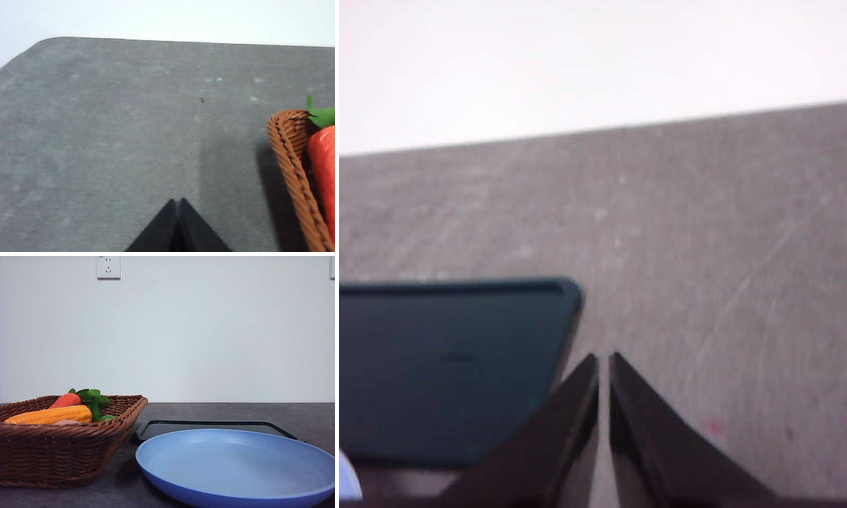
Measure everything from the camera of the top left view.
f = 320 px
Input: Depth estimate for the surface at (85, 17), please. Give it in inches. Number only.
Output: 28.4
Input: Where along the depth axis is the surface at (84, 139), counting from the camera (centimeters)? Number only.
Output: 39.2
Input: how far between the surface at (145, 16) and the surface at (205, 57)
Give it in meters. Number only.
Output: 0.170
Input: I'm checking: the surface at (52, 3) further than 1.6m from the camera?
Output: no
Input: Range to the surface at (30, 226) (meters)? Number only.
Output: 0.280
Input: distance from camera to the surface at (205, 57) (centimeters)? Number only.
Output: 64.8
